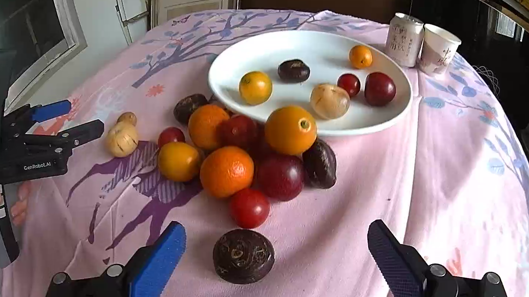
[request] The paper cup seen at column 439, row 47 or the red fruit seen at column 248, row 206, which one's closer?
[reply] the red fruit
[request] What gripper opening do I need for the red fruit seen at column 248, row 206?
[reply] approximately 1 inch
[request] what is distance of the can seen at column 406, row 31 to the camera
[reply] approximately 11 inches
